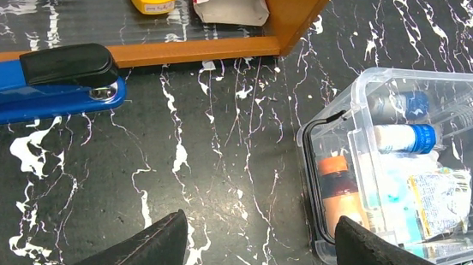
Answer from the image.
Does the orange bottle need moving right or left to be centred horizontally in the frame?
left
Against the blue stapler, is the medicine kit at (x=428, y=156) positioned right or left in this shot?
right
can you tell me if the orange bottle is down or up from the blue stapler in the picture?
down
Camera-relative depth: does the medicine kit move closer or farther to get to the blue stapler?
closer
